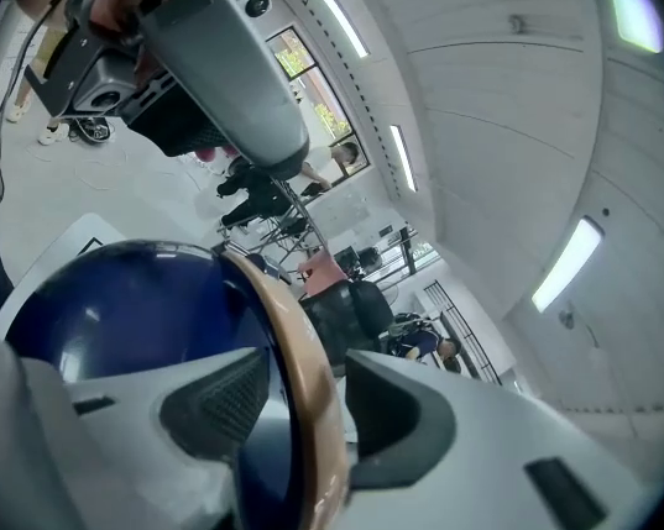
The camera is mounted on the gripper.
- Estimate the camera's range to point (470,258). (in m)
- About 2.86 metres.
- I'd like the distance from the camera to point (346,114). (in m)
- About 3.14 metres.
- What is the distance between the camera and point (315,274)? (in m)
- About 2.65 metres.
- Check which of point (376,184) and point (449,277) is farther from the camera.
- Point (449,277).
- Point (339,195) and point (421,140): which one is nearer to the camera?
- Point (421,140).
